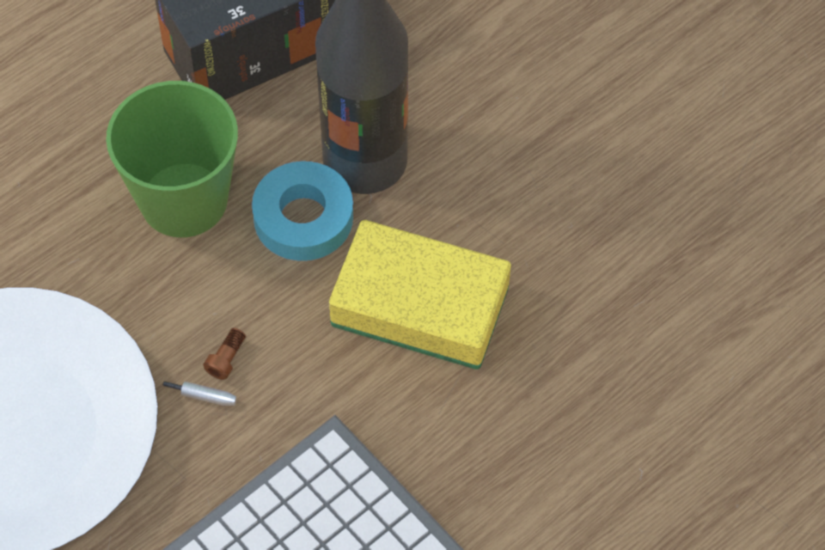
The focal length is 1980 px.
The range from the camera to the bolt is 4 ft.
The range from the camera to the sponge located at column 419, row 294 is 4 ft.
